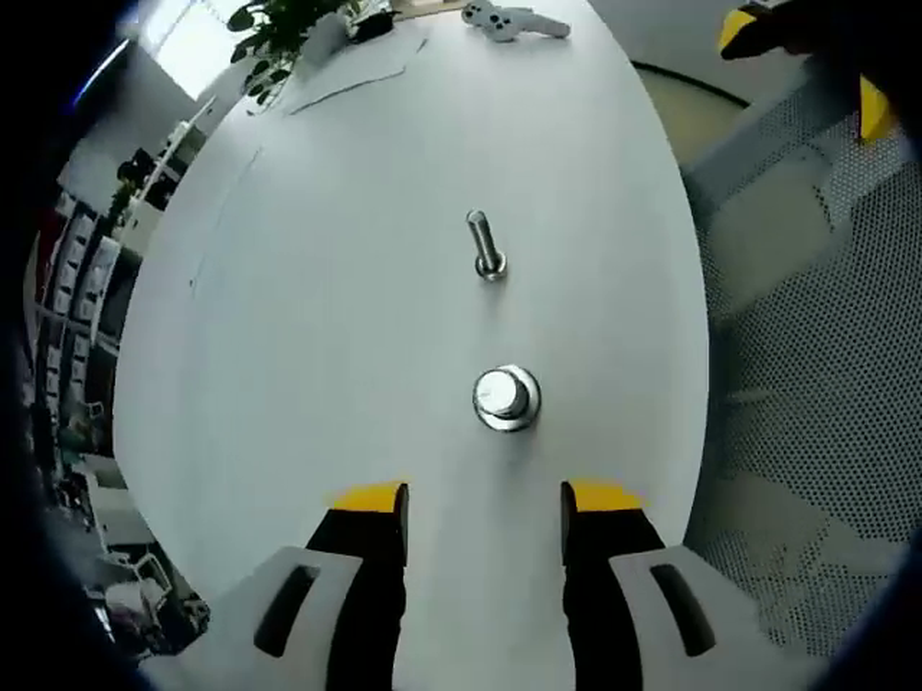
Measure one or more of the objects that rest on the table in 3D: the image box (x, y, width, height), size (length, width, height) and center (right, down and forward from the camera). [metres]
- silver metal bolt: [467, 210, 40, 71]; [0.019, 0.016, 0.062]; [0.015, -0.055, 0.171] m

